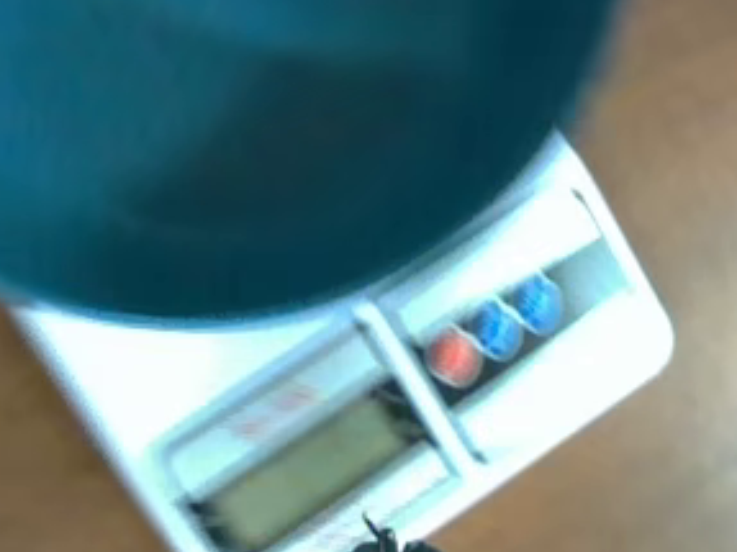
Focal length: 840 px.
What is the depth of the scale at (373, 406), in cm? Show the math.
True size ≈ 15.6 cm
Opposite edges: (129, 487), (592, 182)
Size in the image = √((592 − 129)² + (487 − 182)²) = 554 px
Distance = focal length × true size ÷ size in the image = 840 × 15.6 ÷ 554 = 23.7 cm
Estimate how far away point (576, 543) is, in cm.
26.1
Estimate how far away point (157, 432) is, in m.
0.221
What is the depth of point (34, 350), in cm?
23.7
